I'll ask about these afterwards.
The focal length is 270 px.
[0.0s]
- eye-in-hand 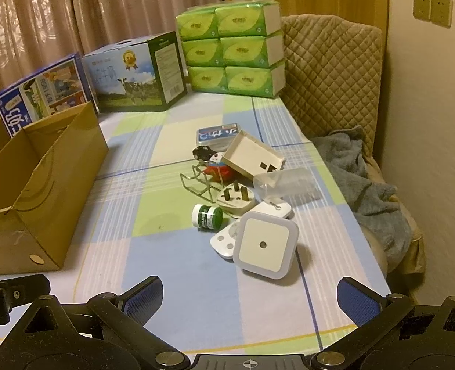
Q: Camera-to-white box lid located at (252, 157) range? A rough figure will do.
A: approximately 17 inches
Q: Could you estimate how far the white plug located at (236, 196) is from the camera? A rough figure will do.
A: approximately 15 inches
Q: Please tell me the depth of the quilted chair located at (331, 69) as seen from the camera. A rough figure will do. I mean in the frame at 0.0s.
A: approximately 31 inches
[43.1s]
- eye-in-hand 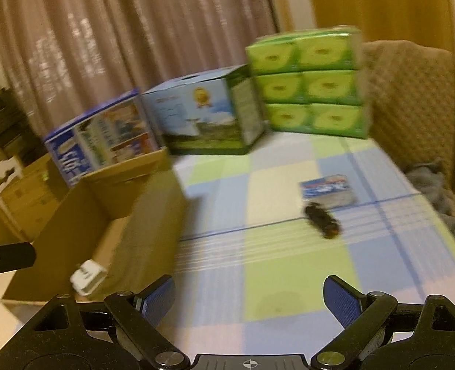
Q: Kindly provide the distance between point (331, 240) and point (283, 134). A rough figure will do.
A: approximately 16 inches
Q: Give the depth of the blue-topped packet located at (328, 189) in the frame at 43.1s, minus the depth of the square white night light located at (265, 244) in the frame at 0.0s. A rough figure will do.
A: 6 inches
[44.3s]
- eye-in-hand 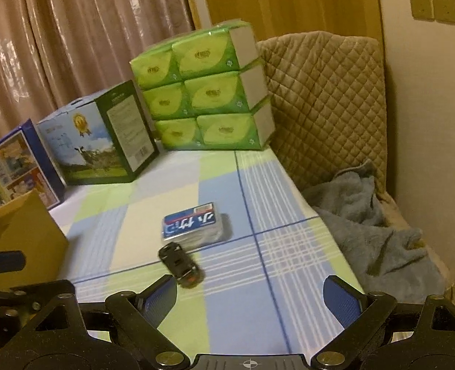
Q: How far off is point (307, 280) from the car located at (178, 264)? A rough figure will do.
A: approximately 6 inches
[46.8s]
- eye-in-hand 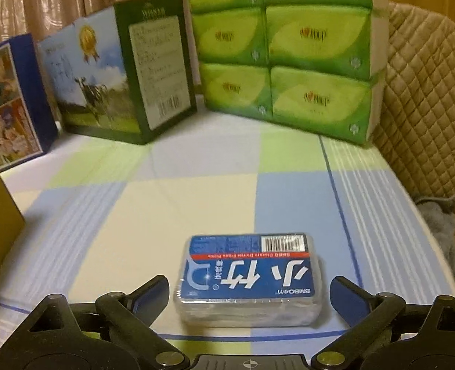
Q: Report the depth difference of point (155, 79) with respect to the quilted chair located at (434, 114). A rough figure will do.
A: approximately -3 inches
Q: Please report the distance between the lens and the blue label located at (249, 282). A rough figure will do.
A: approximately 6 inches
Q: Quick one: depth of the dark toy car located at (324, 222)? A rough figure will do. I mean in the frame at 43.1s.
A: approximately 15 inches
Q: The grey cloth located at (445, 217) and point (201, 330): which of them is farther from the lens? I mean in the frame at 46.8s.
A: the grey cloth located at (445, 217)
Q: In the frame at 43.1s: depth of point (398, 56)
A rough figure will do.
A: approximately 24 inches
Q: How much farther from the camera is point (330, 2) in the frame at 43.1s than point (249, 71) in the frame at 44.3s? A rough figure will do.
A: 5 inches
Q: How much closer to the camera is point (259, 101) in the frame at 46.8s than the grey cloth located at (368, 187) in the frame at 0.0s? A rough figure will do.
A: 14 inches
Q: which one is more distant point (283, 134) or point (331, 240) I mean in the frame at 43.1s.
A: point (283, 134)
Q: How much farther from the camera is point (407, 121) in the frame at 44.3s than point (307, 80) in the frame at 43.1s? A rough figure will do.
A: 4 inches
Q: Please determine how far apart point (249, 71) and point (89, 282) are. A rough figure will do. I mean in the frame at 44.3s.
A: approximately 18 inches
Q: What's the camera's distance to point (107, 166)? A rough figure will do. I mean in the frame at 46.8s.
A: approximately 13 inches
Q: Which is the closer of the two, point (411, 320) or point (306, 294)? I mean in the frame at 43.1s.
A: point (411, 320)
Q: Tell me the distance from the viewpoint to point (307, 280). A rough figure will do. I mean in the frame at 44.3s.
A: approximately 11 inches
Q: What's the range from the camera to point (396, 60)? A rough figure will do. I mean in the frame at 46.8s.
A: approximately 15 inches
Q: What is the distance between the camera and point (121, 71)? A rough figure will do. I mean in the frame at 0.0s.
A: approximately 27 inches
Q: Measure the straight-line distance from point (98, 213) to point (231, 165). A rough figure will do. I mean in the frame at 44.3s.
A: approximately 11 inches
